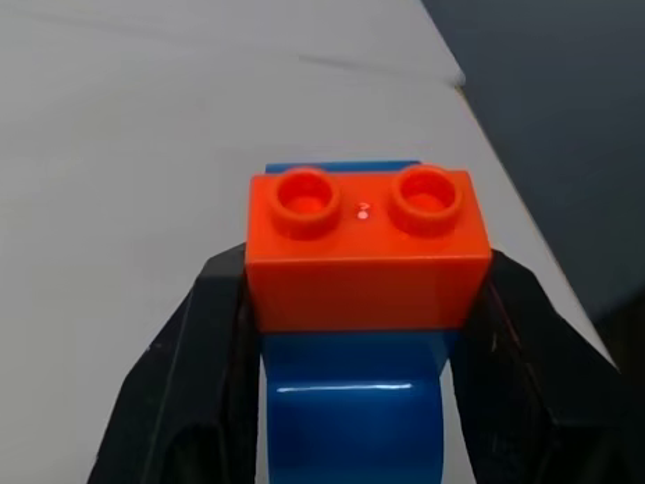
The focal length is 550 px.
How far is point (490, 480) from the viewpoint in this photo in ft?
0.250

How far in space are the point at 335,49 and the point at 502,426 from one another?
0.883 ft

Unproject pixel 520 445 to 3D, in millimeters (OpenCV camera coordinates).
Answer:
(23, 24, 67)

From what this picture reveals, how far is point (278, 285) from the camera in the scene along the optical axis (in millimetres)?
76

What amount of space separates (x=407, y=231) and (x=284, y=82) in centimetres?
21.3

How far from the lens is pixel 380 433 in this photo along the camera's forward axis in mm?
87

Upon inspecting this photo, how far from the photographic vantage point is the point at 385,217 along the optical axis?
7.6 centimetres

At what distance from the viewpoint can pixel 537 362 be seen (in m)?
0.065

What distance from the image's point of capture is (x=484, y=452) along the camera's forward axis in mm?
78

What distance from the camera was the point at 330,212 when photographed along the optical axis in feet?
0.237

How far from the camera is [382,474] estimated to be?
0.087 meters

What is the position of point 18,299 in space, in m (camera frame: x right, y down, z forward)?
(-0.090, 0.017, 0.157)

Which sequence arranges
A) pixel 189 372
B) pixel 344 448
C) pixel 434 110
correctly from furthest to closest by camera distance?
1. pixel 434 110
2. pixel 344 448
3. pixel 189 372

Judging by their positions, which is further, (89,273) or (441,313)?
(89,273)

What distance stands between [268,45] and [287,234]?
9.49 inches

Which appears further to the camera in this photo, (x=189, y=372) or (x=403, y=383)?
(x=403, y=383)

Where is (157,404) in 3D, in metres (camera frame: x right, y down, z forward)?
(-0.018, 0.018, 0.061)

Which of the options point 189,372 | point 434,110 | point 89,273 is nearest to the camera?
point 189,372

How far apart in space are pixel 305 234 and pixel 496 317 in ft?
0.089

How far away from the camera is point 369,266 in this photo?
0.240 feet

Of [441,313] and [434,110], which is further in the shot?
[434,110]
